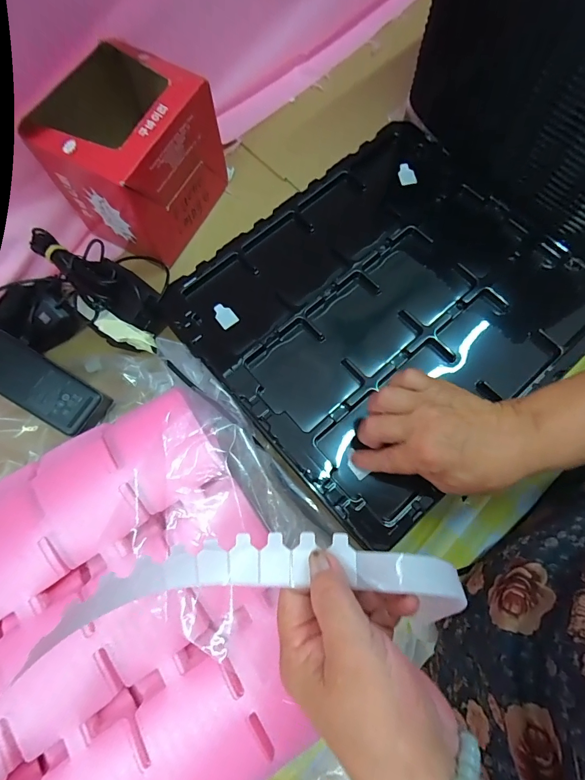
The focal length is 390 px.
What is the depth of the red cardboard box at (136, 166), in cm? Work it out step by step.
Endpoints: (62, 79), (202, 224)
Physical size ≈ 23.0 cm
Apparent size = √((202 − 62)² + (224 − 79)²) = 202 px
Depth = focal length × physical size ÷ apparent size = 390 × 23.0 ÷ 202 = 44.4 cm
